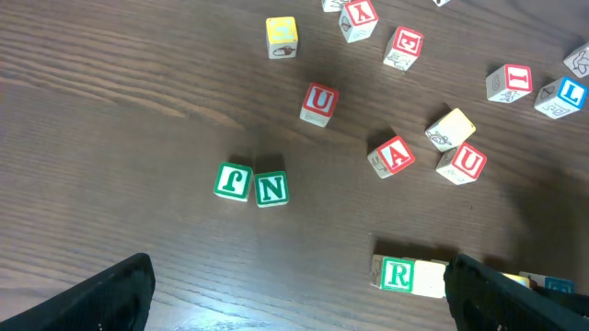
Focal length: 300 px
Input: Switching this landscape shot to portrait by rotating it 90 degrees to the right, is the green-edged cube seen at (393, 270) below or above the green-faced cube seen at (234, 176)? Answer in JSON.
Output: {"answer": "below"}
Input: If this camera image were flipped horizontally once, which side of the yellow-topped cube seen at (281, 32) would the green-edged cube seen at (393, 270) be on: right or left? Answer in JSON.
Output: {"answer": "left"}
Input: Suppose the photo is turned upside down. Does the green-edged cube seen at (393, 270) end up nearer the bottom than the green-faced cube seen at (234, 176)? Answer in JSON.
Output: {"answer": "no"}
